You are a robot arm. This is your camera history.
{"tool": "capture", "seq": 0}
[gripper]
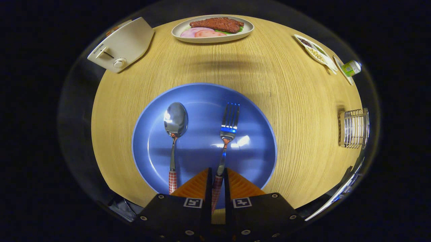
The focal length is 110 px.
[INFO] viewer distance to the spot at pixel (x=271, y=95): 6.2 inches.
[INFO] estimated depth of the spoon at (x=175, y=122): 5.6 inches.
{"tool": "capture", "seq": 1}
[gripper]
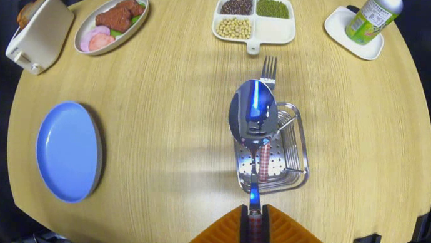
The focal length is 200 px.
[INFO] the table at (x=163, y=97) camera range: 13.2 inches.
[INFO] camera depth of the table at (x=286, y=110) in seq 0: 6.2 inches.
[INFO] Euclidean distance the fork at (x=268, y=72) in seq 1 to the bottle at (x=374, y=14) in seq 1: 9.2 inches.
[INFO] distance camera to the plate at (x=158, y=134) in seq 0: 5.9 inches.
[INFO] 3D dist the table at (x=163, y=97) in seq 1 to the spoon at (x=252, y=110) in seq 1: 8.8 inches.
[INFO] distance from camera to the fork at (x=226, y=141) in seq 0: 5.7 inches.
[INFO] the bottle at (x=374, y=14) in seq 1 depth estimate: 8.7 inches.
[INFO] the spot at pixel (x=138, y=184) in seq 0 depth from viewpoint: 6.2 inches.
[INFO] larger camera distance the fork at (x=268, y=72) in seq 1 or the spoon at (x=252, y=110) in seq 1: The fork.
